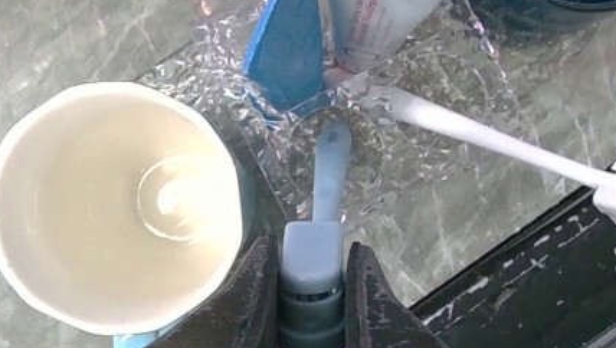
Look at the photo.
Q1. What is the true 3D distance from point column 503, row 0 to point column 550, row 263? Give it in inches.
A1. 5.6

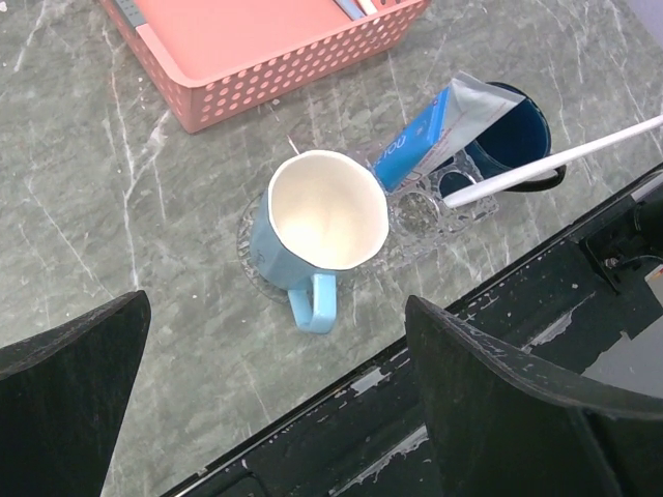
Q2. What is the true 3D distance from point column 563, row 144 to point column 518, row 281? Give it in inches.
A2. 7.8

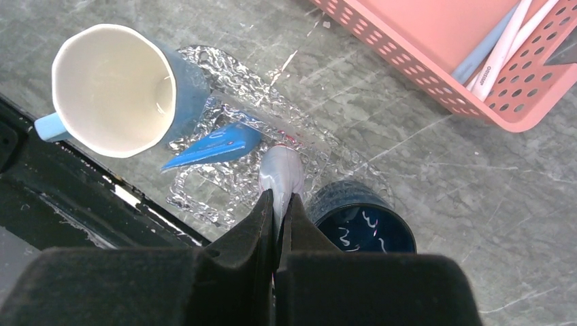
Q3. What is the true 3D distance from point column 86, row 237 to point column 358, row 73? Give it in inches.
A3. 13.5

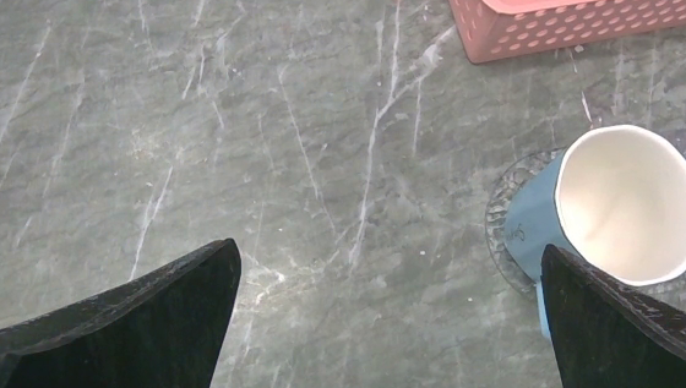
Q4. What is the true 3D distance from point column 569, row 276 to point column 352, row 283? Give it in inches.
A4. 9.4

